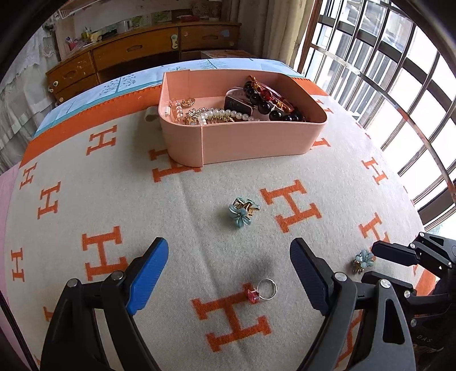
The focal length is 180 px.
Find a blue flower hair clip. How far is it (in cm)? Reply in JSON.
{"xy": [241, 210], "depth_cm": 13.1}
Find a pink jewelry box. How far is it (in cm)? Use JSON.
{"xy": [198, 146], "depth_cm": 14.0}
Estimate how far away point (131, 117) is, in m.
0.200
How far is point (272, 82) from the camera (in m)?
0.220
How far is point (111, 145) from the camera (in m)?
0.173
